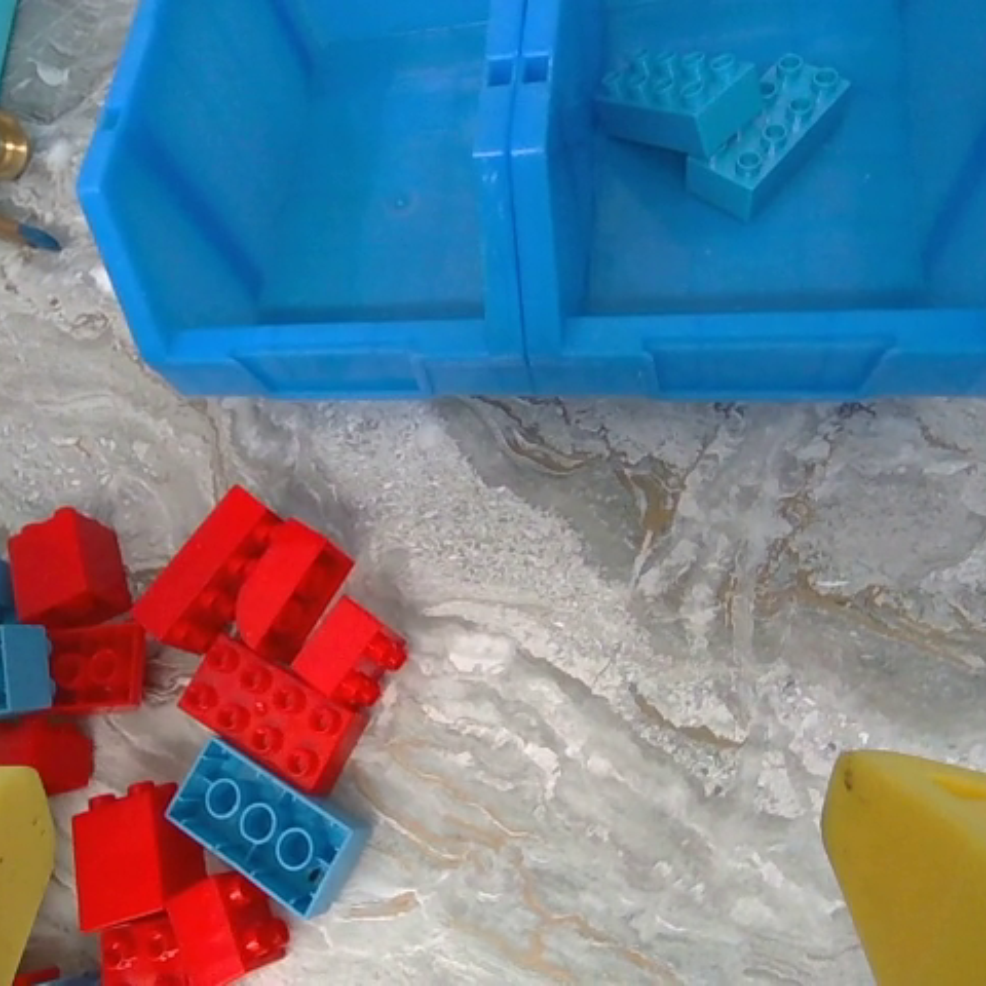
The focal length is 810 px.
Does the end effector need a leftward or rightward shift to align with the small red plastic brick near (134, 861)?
Left
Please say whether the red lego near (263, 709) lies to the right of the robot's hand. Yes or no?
No
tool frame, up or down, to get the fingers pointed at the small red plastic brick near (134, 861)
Down
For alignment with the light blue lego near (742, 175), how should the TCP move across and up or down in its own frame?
Right: 12.3cm, up: 5.2cm
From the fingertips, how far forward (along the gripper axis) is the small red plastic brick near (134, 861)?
~12.2cm
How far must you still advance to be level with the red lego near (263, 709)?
~15.9cm
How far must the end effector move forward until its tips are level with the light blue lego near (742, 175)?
~26.6cm
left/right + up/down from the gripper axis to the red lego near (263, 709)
Left: 6.0cm, down: 12.2cm
